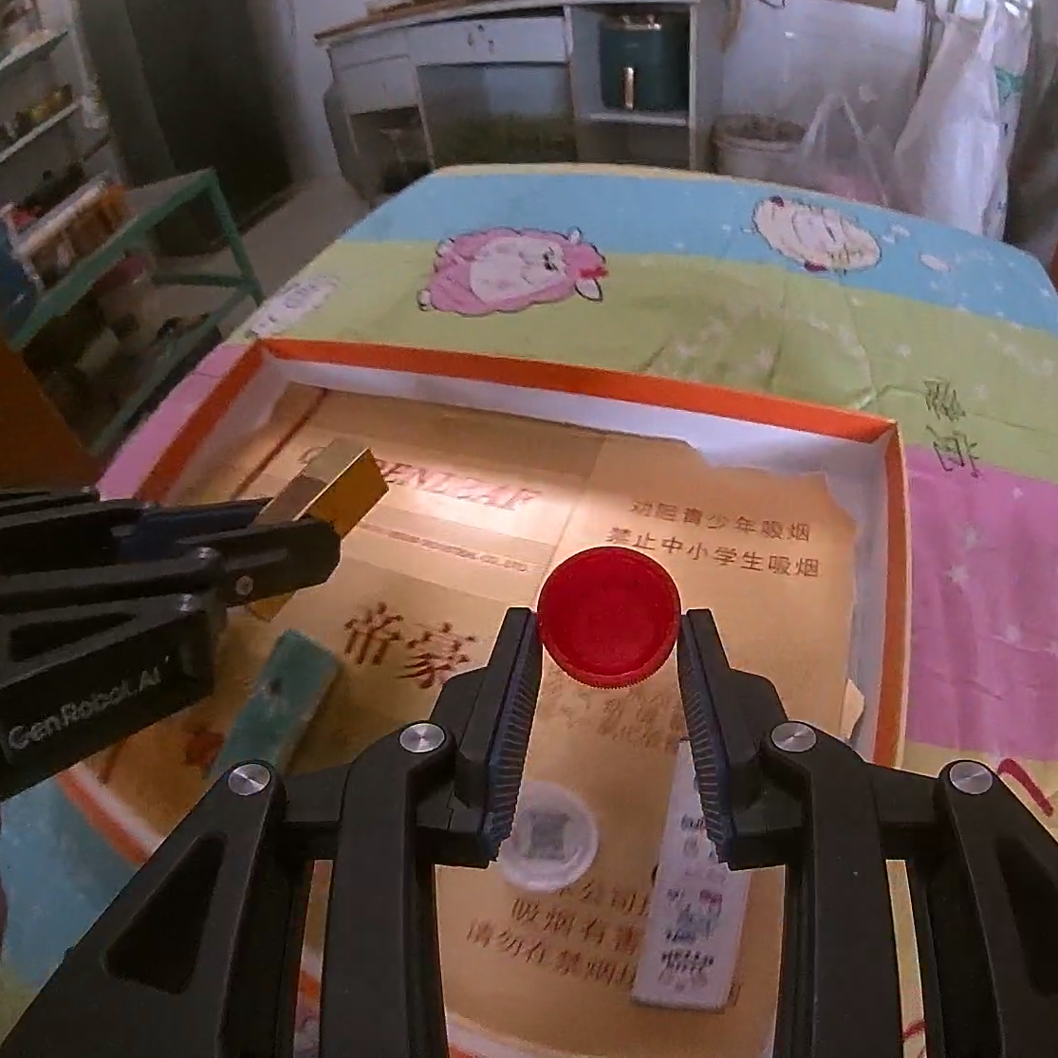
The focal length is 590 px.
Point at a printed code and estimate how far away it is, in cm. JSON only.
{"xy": [547, 845], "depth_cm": 13.4}
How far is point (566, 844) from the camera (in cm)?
13.3
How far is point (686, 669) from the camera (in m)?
0.107
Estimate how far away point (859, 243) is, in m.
0.347
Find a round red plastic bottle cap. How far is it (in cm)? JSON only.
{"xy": [611, 618], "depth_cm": 12.2}
